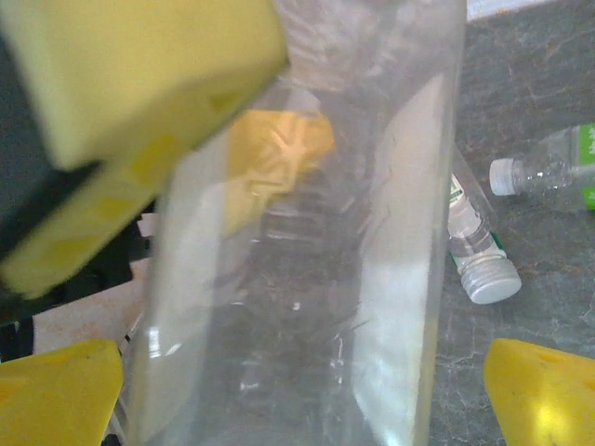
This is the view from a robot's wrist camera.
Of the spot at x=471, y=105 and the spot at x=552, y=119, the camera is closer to the spot at x=552, y=119.
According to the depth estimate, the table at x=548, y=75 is 0.377 meters from the camera.
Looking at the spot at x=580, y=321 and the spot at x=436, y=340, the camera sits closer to the spot at x=580, y=321.
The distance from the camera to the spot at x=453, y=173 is 0.327 meters.
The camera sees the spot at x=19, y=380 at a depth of 0.070 meters.
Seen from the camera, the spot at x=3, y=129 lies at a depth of 0.057 meters.
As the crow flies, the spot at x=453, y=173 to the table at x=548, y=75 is 0.172 meters.
